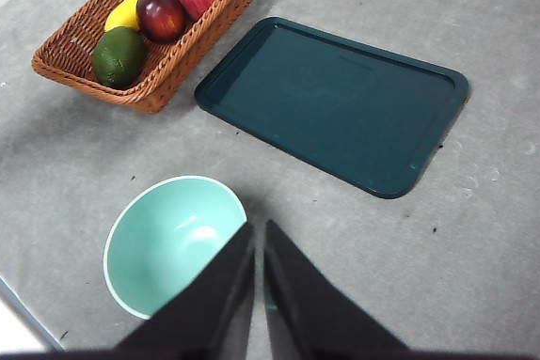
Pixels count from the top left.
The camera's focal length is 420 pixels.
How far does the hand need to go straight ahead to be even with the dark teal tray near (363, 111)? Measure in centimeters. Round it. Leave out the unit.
31
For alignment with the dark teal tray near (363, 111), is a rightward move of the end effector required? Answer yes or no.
yes
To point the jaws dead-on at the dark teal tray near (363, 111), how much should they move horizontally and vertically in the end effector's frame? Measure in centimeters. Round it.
right by 11 and down by 6
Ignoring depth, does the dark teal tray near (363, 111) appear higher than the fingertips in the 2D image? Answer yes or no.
yes
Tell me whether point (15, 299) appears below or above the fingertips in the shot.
below
